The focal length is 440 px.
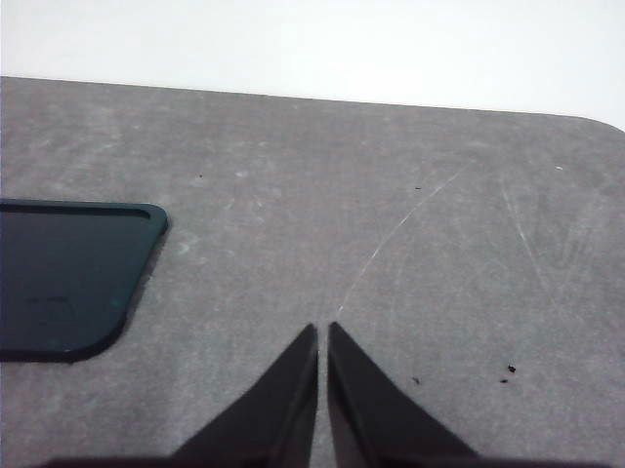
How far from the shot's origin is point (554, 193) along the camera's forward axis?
0.500m

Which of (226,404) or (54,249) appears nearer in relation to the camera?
(226,404)

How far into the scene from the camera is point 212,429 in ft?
0.242

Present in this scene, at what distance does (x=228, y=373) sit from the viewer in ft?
0.825

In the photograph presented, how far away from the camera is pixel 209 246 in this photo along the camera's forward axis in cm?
35.4

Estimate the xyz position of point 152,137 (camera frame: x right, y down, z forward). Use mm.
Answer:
(-198, -112, 523)

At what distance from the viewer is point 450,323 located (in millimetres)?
305

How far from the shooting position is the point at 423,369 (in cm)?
26.9

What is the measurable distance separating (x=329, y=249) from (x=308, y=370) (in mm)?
271

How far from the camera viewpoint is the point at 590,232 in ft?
1.420

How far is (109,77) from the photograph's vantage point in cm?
68.5

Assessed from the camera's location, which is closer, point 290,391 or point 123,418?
point 290,391

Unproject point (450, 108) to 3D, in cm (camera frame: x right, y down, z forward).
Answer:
(21.8, -20.8, 74.1)

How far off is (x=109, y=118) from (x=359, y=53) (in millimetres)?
373

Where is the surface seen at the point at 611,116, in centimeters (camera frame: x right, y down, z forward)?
(49.6, -19.8, 75.2)

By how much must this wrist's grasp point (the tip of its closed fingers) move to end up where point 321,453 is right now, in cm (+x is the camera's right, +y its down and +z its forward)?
(0.0, 8.0, 9.4)

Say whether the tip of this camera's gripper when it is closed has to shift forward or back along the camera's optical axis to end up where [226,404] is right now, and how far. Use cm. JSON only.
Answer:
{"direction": "forward", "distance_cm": 11.2}

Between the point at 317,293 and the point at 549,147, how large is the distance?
0.477 m

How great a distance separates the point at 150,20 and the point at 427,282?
0.568 m

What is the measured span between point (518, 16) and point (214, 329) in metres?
0.652

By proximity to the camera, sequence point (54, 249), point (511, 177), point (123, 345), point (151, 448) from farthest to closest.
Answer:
point (511, 177) > point (54, 249) > point (123, 345) > point (151, 448)

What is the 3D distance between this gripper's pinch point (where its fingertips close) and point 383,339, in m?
0.172

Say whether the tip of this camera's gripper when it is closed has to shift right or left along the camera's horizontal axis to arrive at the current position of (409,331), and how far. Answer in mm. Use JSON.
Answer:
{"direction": "right", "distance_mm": 59}

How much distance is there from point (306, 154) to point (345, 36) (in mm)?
254

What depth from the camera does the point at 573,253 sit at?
0.398 metres

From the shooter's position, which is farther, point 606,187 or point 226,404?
point 606,187

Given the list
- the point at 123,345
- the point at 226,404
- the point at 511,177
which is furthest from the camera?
the point at 511,177
